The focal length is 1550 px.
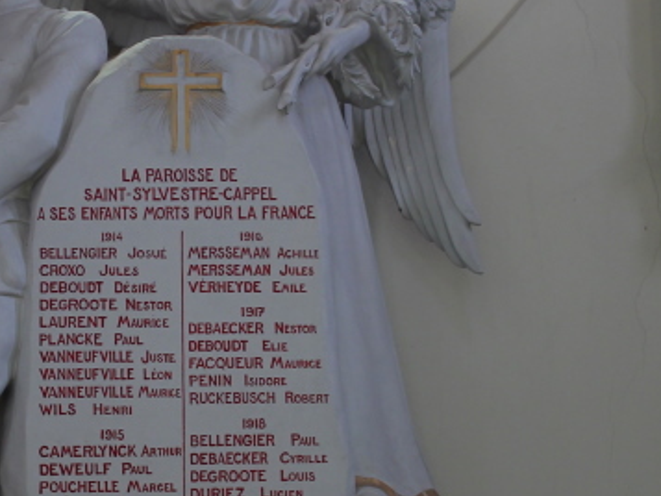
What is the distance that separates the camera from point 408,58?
431 cm

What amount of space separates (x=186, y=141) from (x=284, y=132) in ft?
0.83

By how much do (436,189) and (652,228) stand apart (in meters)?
0.77

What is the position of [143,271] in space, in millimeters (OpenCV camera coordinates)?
(-461, 57, 3796)

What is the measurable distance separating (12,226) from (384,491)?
3.80 feet

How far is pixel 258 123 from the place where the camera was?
392cm

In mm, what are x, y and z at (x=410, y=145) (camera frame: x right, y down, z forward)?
(245, -320, 4864)

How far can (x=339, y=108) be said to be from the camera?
449 centimetres

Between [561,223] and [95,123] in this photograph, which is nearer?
[95,123]

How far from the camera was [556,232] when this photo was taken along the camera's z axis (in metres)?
5.07

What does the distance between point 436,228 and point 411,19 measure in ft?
2.54

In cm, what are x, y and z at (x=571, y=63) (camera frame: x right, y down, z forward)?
(79, -61, 520)

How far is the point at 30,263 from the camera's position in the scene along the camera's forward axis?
379cm

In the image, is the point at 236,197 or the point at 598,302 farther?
the point at 598,302

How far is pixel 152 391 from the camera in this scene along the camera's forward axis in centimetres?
373

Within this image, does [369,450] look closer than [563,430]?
Yes

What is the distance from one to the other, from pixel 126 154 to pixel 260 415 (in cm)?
73

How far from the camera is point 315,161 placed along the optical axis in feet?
14.0

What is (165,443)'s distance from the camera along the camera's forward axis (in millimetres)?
3715

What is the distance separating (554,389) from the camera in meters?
4.97

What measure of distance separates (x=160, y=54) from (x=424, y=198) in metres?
1.21
